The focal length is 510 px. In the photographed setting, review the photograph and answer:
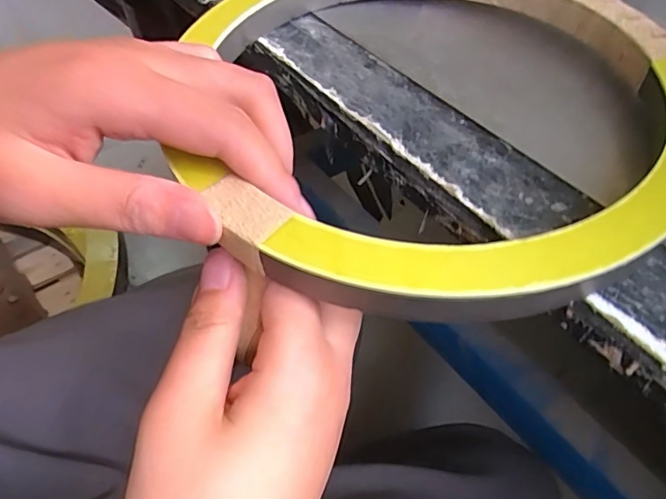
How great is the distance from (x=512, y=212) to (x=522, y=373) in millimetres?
193

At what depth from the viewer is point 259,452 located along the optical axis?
148mm

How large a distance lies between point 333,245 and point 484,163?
0.083 meters

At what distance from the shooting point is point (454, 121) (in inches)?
8.77

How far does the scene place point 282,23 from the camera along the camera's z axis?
0.895ft

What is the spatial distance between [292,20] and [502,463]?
31.0 cm

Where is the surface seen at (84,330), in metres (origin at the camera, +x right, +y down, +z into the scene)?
(-0.178, 0.058, 0.375)

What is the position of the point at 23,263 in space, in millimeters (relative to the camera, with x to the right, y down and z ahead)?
(-570, 25, 967)

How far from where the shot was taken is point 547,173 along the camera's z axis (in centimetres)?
20.0

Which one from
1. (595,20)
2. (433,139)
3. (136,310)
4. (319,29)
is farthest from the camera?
(136,310)

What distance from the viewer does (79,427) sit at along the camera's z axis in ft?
1.109

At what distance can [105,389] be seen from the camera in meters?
0.355

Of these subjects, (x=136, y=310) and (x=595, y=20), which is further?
(x=136, y=310)

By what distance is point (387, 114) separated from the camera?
0.225 metres

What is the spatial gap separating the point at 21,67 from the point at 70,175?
3.5 centimetres

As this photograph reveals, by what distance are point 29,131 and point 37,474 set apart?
245 millimetres

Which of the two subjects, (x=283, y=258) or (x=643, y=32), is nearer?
(x=283, y=258)

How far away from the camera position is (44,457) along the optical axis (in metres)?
0.323

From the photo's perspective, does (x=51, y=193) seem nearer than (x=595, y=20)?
Yes

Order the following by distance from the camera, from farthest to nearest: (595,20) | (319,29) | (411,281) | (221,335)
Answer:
(319,29) > (595,20) > (221,335) > (411,281)

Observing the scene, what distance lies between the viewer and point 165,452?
0.151 metres

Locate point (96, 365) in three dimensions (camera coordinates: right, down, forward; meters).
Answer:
(-0.163, 0.080, 0.362)
